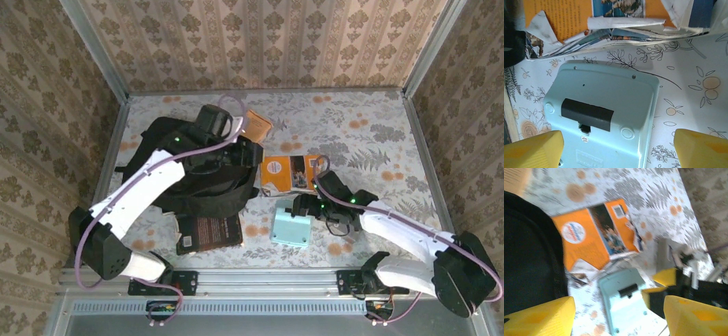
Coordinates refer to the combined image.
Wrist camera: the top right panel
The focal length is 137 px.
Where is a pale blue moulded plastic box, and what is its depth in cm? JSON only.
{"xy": [609, 105], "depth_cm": 12.3}
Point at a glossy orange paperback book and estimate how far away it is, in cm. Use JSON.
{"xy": [557, 14], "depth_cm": 15.6}
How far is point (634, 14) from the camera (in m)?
0.120
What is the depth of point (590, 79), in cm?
14.2
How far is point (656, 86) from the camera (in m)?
0.124
